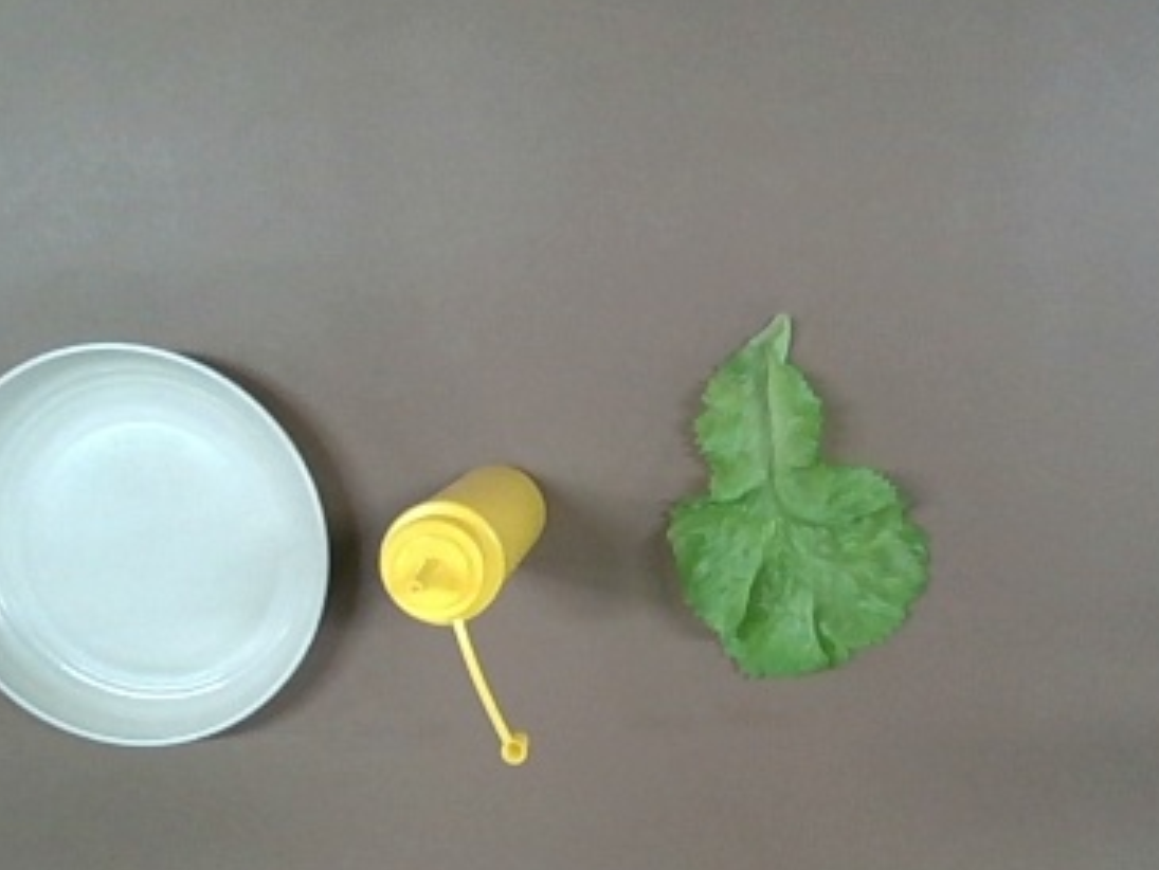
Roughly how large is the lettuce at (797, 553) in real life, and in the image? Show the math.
Real size ≈ 14.2 cm
Edge pixels: (699, 401), (859, 649)
Size in pixels = sqrt((859 - 699)^2 + (649 - 401)^2) = 295 px
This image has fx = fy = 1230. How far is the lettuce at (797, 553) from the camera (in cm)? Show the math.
Depth = focal length * real size / size in pixels = 1230 * 14.2 / 295 = 59.2 cm
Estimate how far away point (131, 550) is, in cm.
60.8
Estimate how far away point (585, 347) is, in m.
0.588
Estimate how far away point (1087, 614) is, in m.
0.599
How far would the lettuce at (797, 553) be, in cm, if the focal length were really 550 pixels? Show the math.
Depth = focal length * real size / size in pixels = 550 * 14.2 / 295 = 26.5 cm
